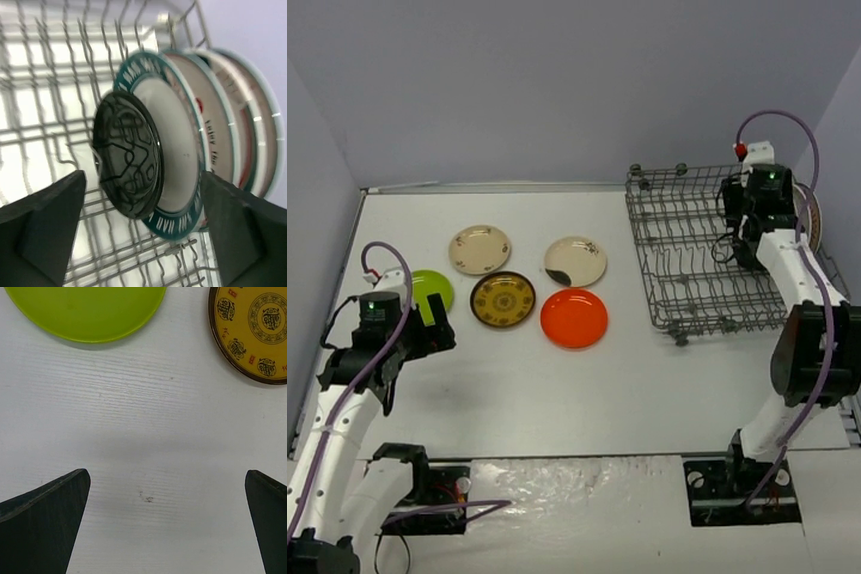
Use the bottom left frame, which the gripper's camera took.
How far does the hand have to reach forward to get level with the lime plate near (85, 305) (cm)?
18.1
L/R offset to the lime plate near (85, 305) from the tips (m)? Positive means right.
-0.084
